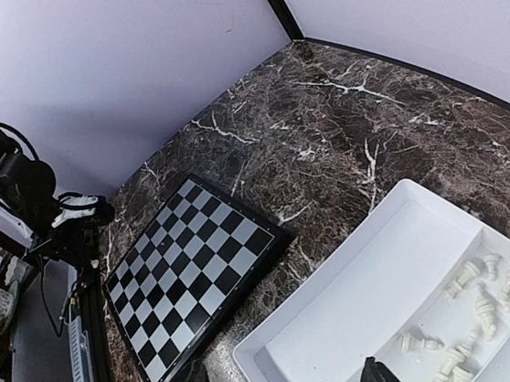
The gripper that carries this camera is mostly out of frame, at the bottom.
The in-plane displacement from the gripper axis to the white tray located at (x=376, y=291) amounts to 9cm to the right and 11cm down.
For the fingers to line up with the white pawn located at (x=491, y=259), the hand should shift 20cm to the right.
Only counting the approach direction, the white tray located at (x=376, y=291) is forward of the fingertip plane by 18cm.
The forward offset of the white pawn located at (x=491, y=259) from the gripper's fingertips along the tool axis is 15cm.
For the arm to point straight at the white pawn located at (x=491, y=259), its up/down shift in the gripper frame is 6cm down.
